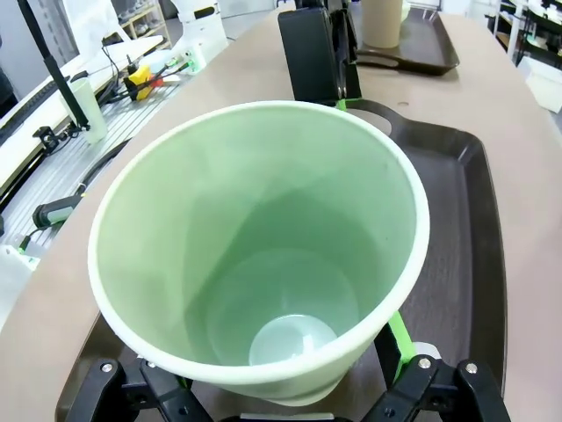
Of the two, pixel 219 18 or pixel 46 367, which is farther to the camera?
pixel 219 18

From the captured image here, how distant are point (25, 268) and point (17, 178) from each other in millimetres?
437

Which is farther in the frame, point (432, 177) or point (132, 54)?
point (132, 54)

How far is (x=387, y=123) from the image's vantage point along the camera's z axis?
32.4cm

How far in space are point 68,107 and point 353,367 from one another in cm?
73.2

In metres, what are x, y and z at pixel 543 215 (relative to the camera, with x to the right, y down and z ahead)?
(0.262, -0.002, 0.247)

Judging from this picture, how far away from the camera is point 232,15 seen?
3749 mm

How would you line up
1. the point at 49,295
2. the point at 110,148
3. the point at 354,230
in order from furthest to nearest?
the point at 110,148, the point at 49,295, the point at 354,230

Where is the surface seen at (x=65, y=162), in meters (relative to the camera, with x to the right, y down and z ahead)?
(-0.562, -0.143, 0.673)

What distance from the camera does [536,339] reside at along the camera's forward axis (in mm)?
178

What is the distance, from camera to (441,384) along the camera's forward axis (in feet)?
0.27

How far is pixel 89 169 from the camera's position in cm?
63.1

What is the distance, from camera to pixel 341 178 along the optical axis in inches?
4.56

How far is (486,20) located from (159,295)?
4530 mm

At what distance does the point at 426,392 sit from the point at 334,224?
0.07 meters

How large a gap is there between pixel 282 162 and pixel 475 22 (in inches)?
35.58

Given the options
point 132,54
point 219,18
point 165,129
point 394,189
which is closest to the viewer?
point 394,189

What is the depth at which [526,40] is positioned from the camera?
1751 mm

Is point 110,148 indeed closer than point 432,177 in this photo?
No

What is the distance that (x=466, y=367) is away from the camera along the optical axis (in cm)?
8.4

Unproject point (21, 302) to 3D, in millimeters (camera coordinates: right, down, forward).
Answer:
(-287, 92, 253)

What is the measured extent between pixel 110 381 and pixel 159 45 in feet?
4.32

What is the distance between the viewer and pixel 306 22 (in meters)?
0.17
